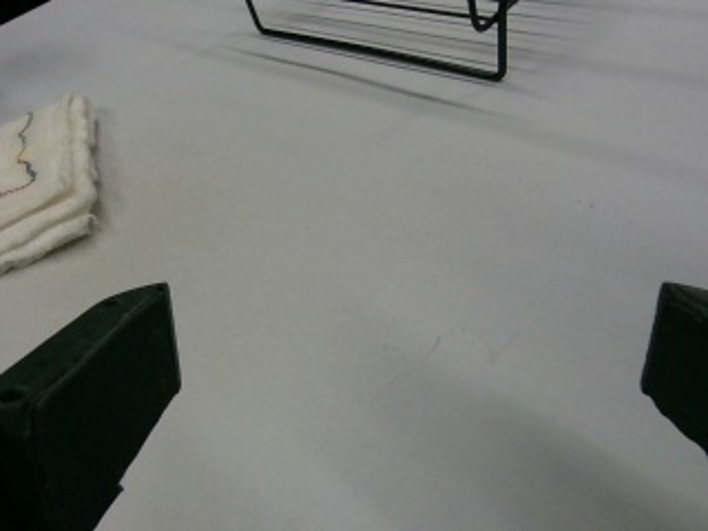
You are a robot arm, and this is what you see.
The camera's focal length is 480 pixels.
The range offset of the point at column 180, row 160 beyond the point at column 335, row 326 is 96mm.
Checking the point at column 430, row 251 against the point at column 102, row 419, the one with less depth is the point at column 102, row 419.
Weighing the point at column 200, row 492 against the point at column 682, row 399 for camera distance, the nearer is the point at column 682, row 399.
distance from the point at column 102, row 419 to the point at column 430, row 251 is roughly 133mm
